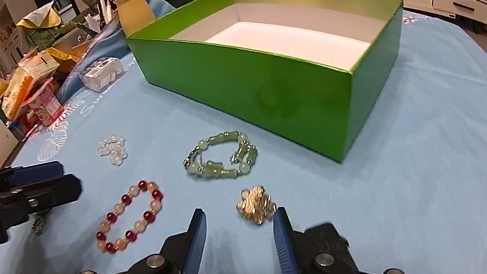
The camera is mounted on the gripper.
Can the camera see the little gold flower brooch right now? (yes/no) Answer: Yes
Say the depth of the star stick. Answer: Not in the image
Where in the image can you see the green box? Answer: (269, 95)
